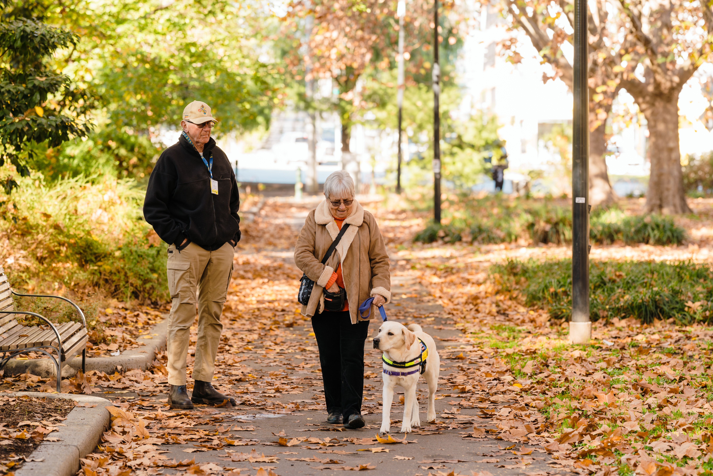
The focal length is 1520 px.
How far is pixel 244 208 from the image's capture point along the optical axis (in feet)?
171

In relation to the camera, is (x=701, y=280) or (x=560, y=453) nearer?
(x=560, y=453)

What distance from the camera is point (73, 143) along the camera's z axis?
91.4 feet

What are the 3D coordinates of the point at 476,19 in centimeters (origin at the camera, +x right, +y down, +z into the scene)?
(369, -670, 4672)

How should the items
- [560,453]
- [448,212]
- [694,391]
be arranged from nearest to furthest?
[560,453]
[694,391]
[448,212]

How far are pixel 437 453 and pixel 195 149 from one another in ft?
11.6

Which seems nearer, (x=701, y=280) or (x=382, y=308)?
(x=382, y=308)

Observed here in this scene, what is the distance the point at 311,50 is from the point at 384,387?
4164 cm

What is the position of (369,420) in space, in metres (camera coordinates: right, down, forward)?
(0.10, 1.40, 11.66)

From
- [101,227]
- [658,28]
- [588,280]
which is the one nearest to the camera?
[588,280]

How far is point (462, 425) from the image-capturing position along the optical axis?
37.2 ft

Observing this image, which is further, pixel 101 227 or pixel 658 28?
pixel 658 28

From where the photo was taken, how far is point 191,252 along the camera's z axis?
38.9ft

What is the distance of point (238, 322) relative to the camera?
19.8 metres

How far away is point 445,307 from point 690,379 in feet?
27.9

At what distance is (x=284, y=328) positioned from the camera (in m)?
19.4

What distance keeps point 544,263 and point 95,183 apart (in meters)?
7.41

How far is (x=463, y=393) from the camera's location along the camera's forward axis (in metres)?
13.3

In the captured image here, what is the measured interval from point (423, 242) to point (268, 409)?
23950 millimetres

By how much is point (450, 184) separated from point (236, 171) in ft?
43.1

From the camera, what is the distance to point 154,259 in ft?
64.1

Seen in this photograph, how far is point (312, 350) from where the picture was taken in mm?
17031

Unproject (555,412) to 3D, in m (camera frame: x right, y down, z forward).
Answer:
(1.50, 1.32, 11.49)
